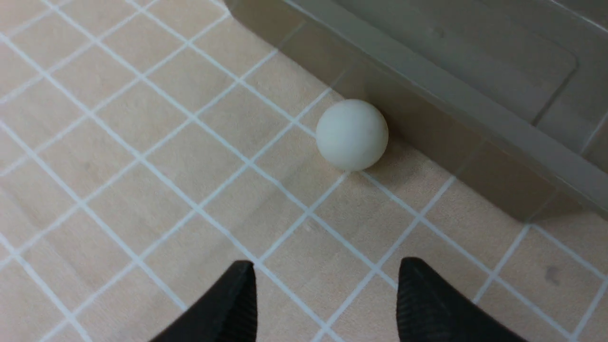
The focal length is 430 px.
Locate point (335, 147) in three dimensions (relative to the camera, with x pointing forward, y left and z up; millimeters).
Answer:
(226, -12, 16)

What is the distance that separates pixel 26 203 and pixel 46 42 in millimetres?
119

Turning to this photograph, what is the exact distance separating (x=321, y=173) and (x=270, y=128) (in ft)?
0.142

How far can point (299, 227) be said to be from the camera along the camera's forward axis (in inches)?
9.32

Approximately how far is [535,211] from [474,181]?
3.5cm

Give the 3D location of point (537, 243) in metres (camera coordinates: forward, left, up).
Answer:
(0.241, -0.125, -0.036)

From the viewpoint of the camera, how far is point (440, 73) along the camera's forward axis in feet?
0.575

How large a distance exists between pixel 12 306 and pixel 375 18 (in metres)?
0.266

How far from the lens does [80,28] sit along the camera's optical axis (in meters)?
0.293

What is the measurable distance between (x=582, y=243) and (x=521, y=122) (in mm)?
120

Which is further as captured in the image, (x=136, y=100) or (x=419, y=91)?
(x=136, y=100)

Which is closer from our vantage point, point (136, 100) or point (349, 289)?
point (349, 289)

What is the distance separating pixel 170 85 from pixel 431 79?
0.558 feet

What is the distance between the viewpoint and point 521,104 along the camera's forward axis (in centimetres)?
27.2

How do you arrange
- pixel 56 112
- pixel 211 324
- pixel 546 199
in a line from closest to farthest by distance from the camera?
pixel 211 324 → pixel 546 199 → pixel 56 112

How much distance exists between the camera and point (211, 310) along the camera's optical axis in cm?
8.7

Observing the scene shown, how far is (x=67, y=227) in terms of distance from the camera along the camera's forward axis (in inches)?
8.98

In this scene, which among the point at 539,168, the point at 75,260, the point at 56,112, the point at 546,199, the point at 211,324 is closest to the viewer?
the point at 211,324

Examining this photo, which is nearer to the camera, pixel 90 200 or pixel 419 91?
pixel 419 91

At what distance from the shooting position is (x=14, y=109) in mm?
259

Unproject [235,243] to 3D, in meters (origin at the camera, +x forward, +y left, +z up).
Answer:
(0.230, 0.041, -0.035)

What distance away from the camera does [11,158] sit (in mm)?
244

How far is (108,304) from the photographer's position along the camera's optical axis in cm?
21.1
